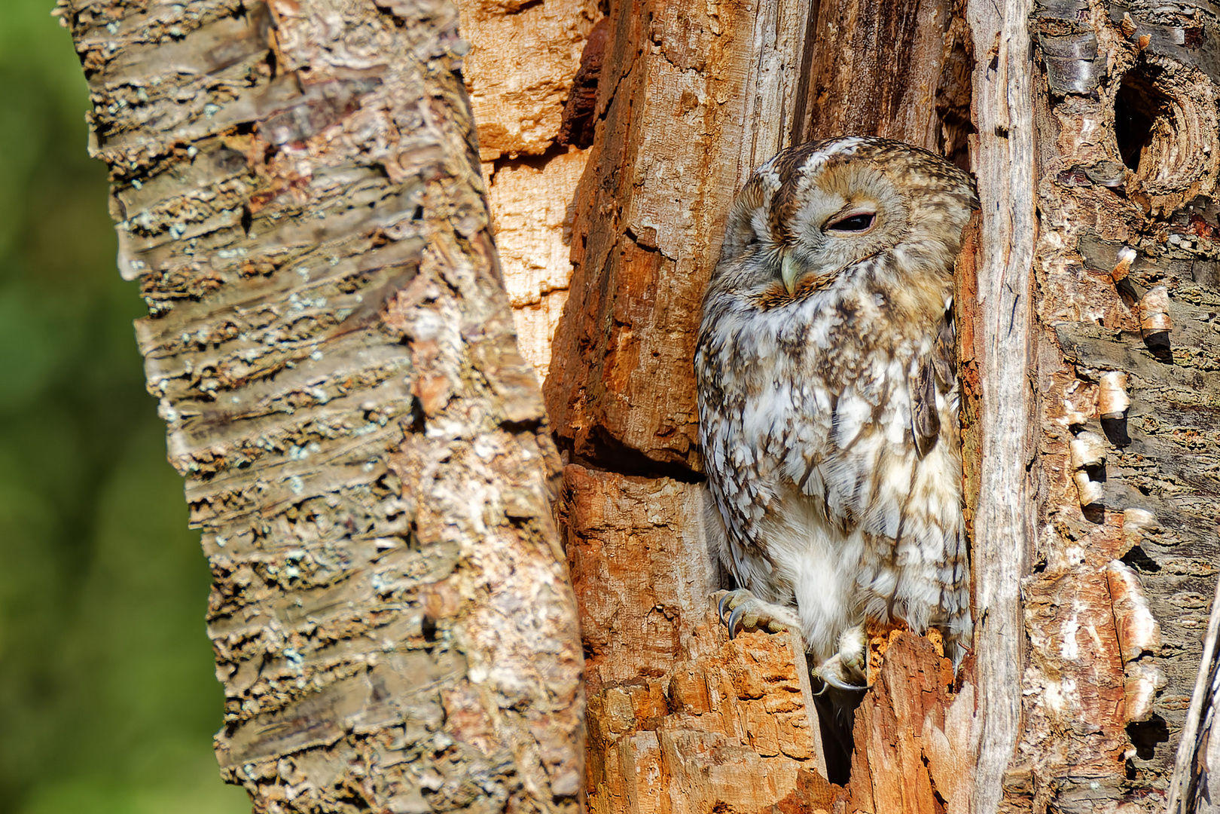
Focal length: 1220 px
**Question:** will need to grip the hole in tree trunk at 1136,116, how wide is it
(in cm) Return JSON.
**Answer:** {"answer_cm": 2.6}

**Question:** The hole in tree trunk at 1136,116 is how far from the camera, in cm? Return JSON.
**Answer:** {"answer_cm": 68.1}

